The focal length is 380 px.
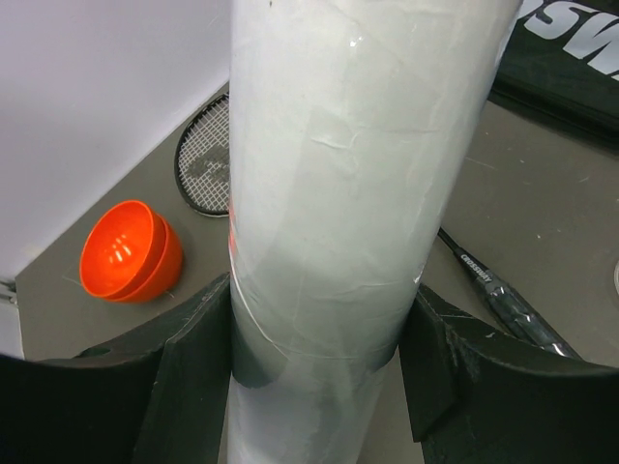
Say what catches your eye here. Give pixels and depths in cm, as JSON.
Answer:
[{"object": "long white tube", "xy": [338, 163], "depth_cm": 7.9}]

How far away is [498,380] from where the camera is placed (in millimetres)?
62

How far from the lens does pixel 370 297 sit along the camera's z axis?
97mm

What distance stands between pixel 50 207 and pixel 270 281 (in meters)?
0.668

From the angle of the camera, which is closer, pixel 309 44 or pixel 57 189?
pixel 309 44

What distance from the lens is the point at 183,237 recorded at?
1.613 feet

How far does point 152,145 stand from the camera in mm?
630

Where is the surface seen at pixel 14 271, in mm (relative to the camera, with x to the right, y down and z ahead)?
(-513, 66, 638)

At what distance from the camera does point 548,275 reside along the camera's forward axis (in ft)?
0.979

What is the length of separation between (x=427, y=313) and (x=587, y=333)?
24.3 cm

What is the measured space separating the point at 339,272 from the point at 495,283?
9.59 inches

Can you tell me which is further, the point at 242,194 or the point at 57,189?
the point at 57,189

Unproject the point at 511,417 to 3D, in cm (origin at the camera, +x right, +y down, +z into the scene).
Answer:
(3.1, 2.9, 5.8)

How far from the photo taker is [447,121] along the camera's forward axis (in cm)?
7.8

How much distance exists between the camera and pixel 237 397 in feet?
0.431

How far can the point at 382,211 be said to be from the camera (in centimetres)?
8.5

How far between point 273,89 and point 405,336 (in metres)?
0.088

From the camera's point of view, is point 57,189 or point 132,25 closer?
point 132,25
